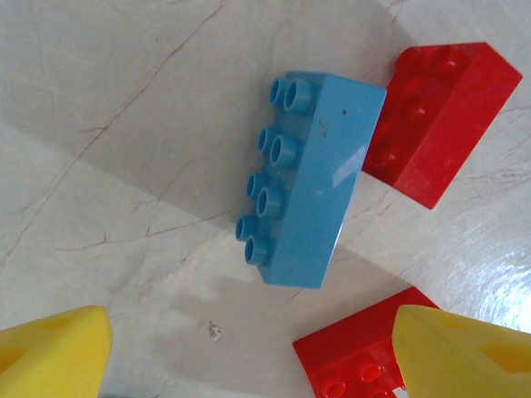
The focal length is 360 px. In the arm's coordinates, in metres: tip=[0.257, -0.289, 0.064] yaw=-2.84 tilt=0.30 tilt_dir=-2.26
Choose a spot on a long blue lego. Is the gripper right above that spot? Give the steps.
Long blue lego: pixel (313, 179)
Going straight down, the gripper lands at: (221, 249)
Offset right in the image ≈ 0.021 m
Offset up in the image ≈ 0.034 m
Image right, in the arm's axes = (cos(yaw), sin(yaw)) = (cos(-2.84), sin(-2.84)) = (-0.955, -0.297)
Image up, in the arm's axes = (-sin(yaw), cos(yaw)) = (0.297, -0.955)
Move = offset right × image right + offset up × image up = 0.021 × (-0.955, -0.297) + 0.034 × (0.297, -0.955) = (-0.010, -0.039) m
Target = tip + move = (0.257, -0.289) + (-0.010, -0.039) = (0.247, -0.328) m
Length of the move = √((-0.010)² + (-0.039)²) = 0.040 m
Lined up (within 0.02 m)? 0.040 ≥ 0.02, so no
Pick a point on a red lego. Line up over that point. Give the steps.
Red lego: pixel (440, 121)
Going straight down, the gripper lands at: (221, 249)
Offset right in the image ≈ 0.060 m
Offset up in the image ≈ 0.049 m
Image right, in the arm's axes = (cos(yaw), sin(yaw)) = (cos(-2.84), sin(-2.84)) = (-0.955, -0.297)
Image up, in the arm's axes = (-sin(yaw), cos(yaw)) = (0.297, -0.955)
Move = offset right × image right + offset up × image up = 0.060 × (-0.955, -0.297) + 0.049 × (0.297, -0.955) = (-0.043, -0.065) m
Target = tip + move = (0.257, -0.289) + (-0.043, -0.065) = (0.214, -0.354) m
Length of the move = √((-0.043)² + (-0.065)²) = 0.078 m
Lined up before the move (within 0.02 m)? 0.078 ≥ 0.02, so no
